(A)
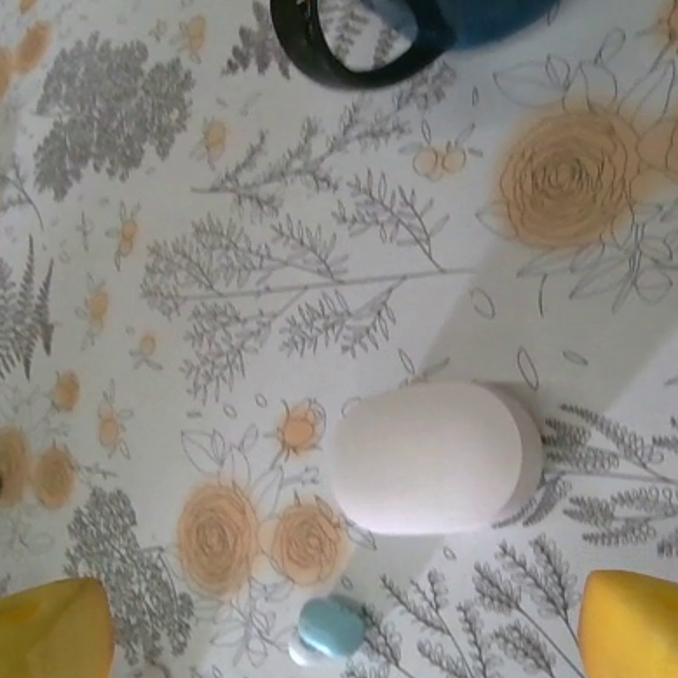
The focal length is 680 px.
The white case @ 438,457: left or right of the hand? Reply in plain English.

It's right for the white case @ 438,457.

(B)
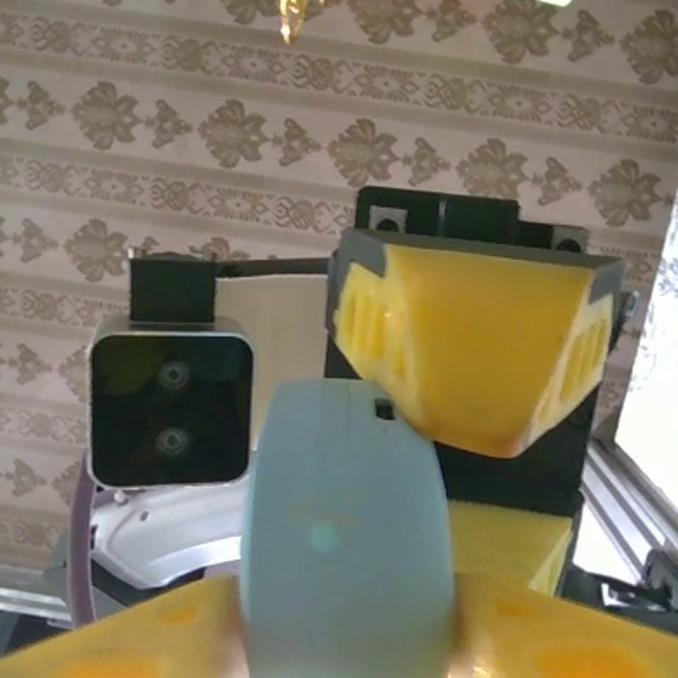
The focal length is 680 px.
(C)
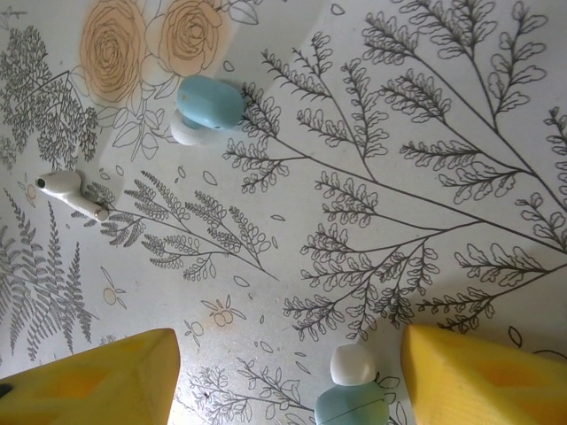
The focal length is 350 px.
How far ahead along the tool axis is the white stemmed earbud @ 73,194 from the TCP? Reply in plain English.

Around 2.8 inches forward.

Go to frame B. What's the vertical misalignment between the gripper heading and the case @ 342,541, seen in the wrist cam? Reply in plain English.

The case @ 342,541 is 0.5 inches up.

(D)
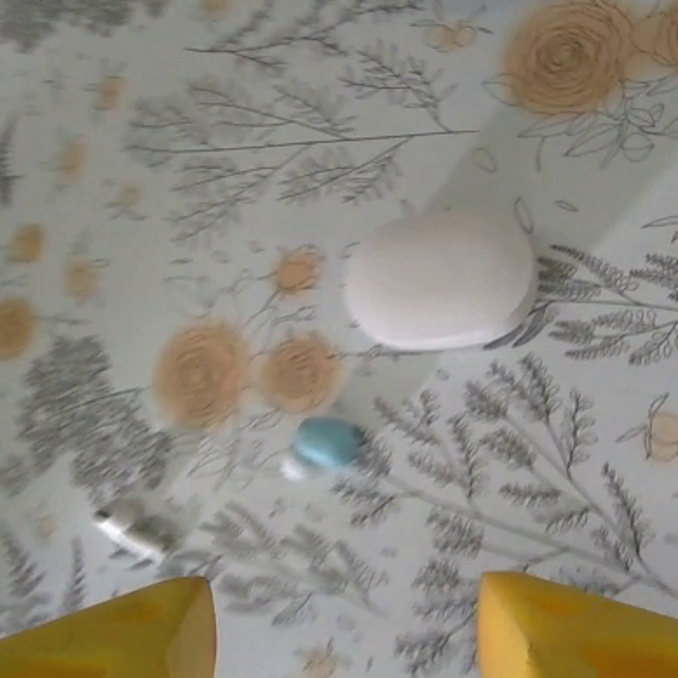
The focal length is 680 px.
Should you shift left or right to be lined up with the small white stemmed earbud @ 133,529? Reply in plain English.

Hmm, left.

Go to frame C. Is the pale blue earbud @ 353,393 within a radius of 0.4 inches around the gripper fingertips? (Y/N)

N.

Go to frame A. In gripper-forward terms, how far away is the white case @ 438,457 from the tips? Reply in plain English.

It's 3.2 inches.

